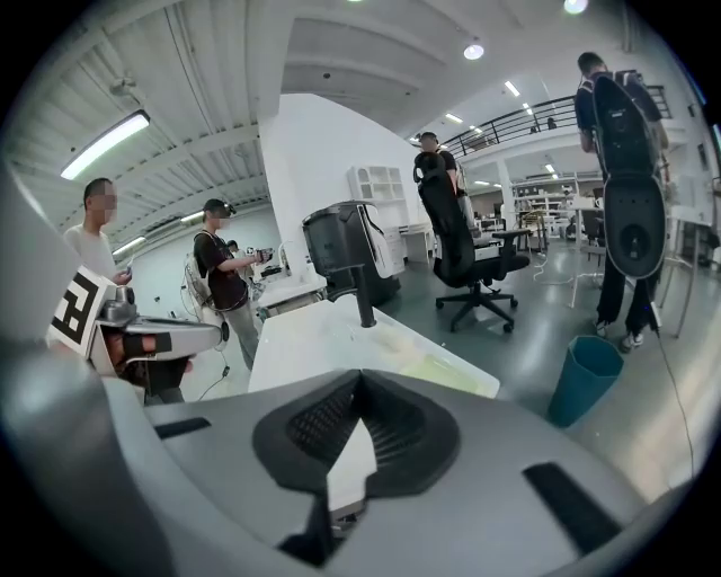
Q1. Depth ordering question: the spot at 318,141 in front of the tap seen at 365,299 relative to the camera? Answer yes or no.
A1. No.

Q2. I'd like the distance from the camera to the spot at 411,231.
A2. About 243.6 cm.

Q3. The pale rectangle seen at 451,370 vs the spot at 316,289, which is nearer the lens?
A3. The pale rectangle seen at 451,370.

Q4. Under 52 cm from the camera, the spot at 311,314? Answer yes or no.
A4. No.

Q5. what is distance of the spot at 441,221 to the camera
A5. About 94.8 cm.

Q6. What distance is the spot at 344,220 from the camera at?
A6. About 138.1 cm.

